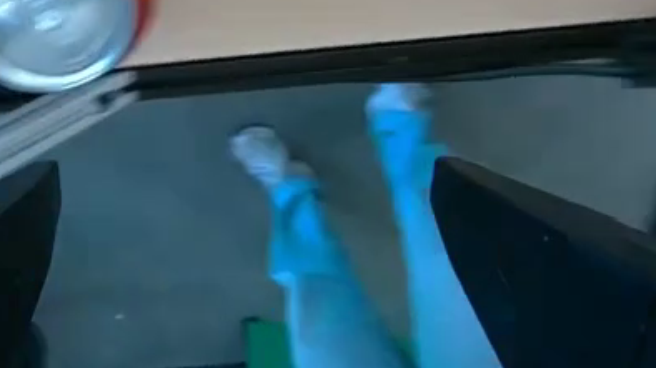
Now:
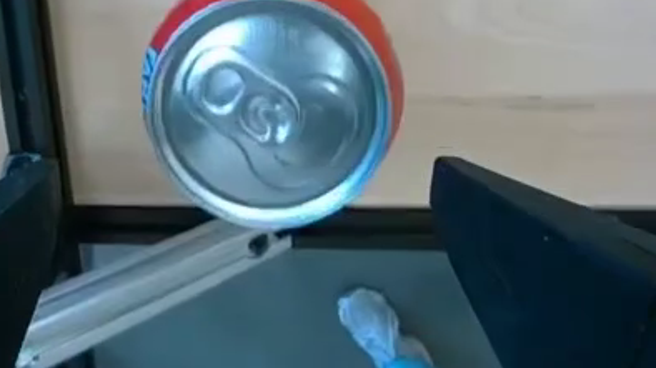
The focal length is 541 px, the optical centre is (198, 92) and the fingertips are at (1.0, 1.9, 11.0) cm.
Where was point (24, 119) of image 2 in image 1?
out of view
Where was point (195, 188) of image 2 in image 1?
[0, 68]
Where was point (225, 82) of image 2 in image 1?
out of view
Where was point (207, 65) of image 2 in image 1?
out of view
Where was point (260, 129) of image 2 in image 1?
[38, 18]
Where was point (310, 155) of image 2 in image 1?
[81, 34]
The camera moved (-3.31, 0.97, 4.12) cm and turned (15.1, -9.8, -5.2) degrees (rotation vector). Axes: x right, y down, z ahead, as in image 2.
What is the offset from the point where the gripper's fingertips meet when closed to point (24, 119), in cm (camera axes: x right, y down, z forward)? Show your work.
Same point in image 1: out of view, so can't triangulate
Depth: about 25.0 cm
Right of the camera = (x - centre x) * depth / focal length = (24 - 198) * 25.0 / 541 = -8.0 cm
Down from the camera = (y - centre y) * depth / focal length = (119 - 92) * 25.0 / 541 = 1.2 cm
Offset = (right, down, depth) - fingertips = (-8.0, 1.2, 25.0) - (1.0, 1.9, 11.0) = (-9.0, -0.7, 14.0) cm
Between the fingers? no
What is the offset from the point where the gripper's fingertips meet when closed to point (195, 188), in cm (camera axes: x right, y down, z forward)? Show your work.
Same point in image 1: (0, 68)
Lens distortion: small
With the camera's turn undone = (0, 68) rotated by (-15.1, 9.8, 5.2) degrees = (94, 197)
Disparity in x = 94 - 195 = -101 px
Pixels from centre = 94 - 198 = -104 px
Depth = (focal length * move right - pixels from centre * move ahead) / disparity = (541 * (-3.31) - (-104) * 4.12) / (-101) = (-1790.71 - (-428.48)) / (-101) = -1362.23 / (-101) = 13.5 cm
Right of the camera = (x - centre x) * depth / focal length = (195 - 198) * 13.5 / 541 = -0.1 cm
Down from the camera = (y - centre y) * depth / focal length = (188 - 92) * 13.5 / 541 = 2.4 cm
Offset = (right, down, depth) - fingertips = (-0.1, 2.4, 13.5) - (1.0, 1.9, 11.0) = (-1.1, 0.5, 2.5) cm
Between the fingers? no
